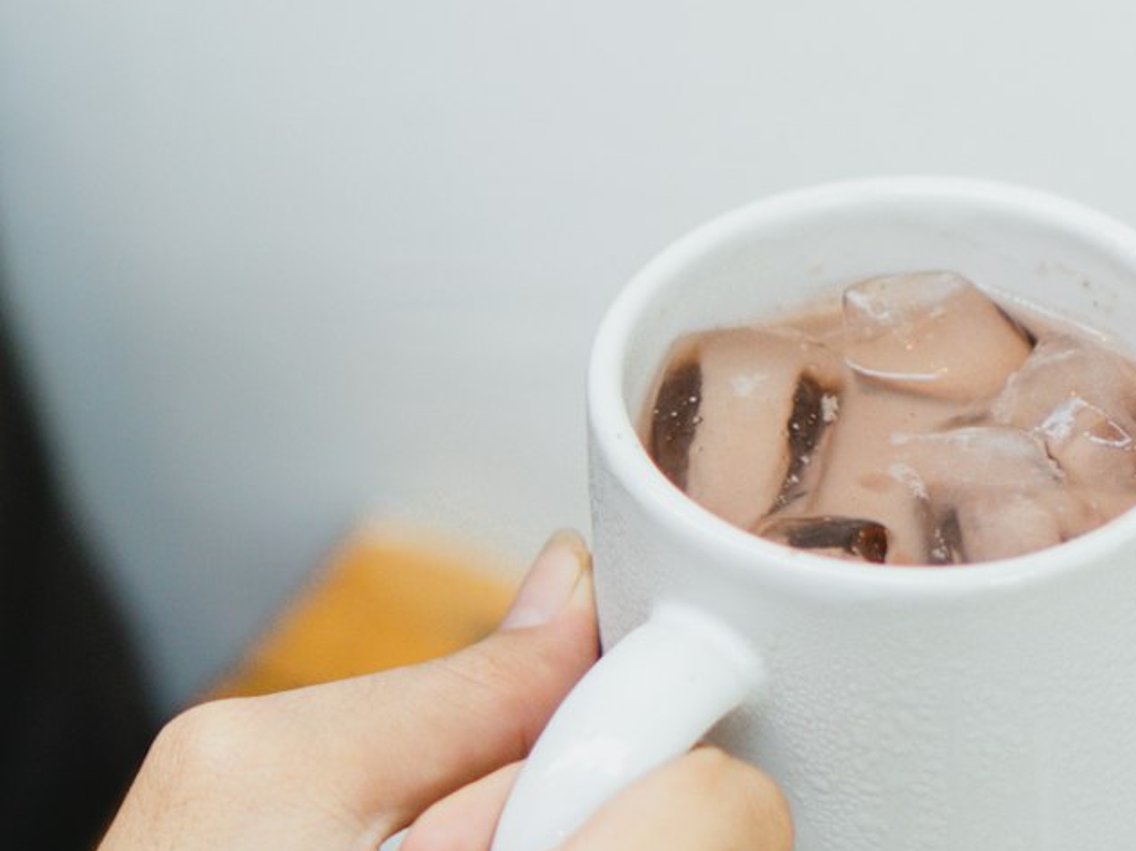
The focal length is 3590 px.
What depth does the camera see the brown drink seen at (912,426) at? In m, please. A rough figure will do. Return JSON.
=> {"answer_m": 0.46}
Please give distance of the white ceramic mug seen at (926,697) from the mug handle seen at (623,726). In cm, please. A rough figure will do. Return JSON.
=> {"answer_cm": 4}
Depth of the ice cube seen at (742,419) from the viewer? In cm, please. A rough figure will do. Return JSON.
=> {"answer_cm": 46}
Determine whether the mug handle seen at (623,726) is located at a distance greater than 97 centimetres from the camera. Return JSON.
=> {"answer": false}
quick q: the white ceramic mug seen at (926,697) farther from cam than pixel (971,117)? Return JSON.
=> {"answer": false}
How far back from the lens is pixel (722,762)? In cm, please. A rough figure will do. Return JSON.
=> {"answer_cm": 42}
